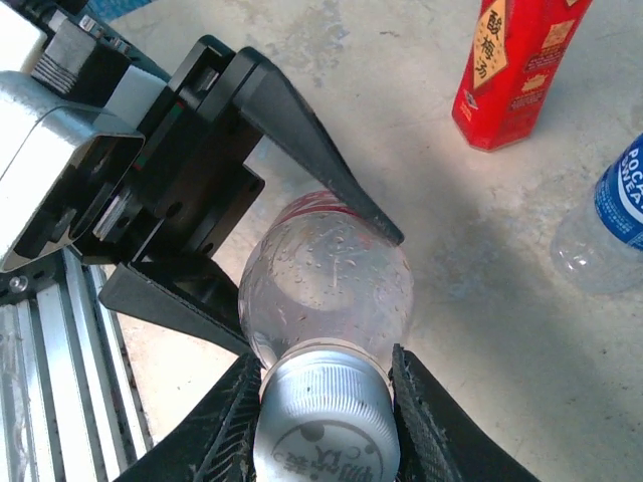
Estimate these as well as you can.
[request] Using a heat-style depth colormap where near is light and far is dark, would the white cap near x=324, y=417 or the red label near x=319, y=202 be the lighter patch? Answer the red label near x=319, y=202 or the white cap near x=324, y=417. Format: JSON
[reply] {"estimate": "the white cap"}
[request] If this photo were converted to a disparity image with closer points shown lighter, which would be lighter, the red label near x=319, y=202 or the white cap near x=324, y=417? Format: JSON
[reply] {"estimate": "the white cap"}
